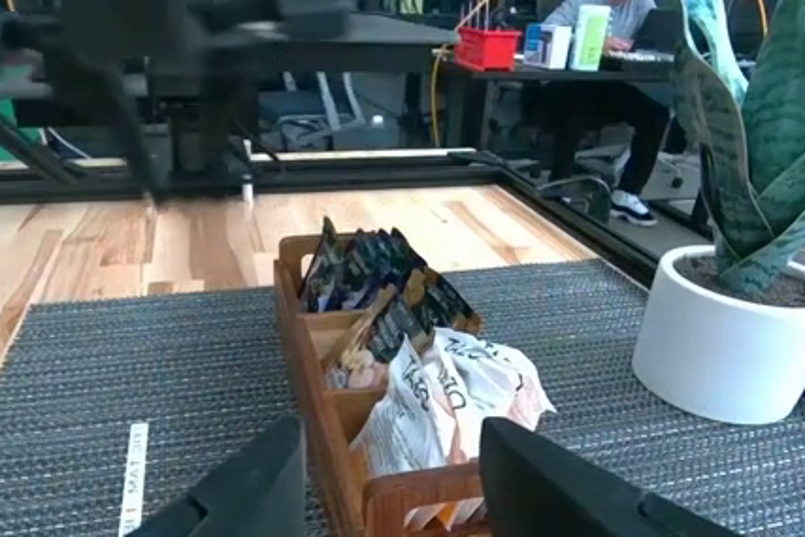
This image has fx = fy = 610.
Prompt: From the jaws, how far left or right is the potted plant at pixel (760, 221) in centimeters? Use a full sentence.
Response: Relative to the jaws, the side-to-side position of the potted plant at pixel (760, 221) is 20.7 cm to the right.

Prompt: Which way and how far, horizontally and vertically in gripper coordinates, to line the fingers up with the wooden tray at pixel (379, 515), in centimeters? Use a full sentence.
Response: The sideways and vertical offset from the gripper's axis to the wooden tray at pixel (379, 515) is 0.3 cm to the right and 8.1 cm down.

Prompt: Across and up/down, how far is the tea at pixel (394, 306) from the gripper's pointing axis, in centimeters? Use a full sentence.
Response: The sideways and vertical offset from the gripper's axis to the tea at pixel (394, 306) is 1.8 cm to the right and 4.6 cm down.

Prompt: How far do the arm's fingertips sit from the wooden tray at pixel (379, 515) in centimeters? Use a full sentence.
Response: Measured at the fingertips, my distance to the wooden tray at pixel (379, 515) is 11.9 cm.

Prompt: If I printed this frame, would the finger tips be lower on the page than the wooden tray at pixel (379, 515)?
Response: No.

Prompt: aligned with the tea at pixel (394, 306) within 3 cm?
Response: No

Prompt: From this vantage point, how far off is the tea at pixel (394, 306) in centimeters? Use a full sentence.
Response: In this image, the depth of the tea at pixel (394, 306) is roughly 33.4 cm.

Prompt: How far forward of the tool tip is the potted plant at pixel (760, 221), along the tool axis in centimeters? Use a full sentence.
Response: The approach-axis offset between the TCP and the potted plant at pixel (760, 221) is 22.1 cm.

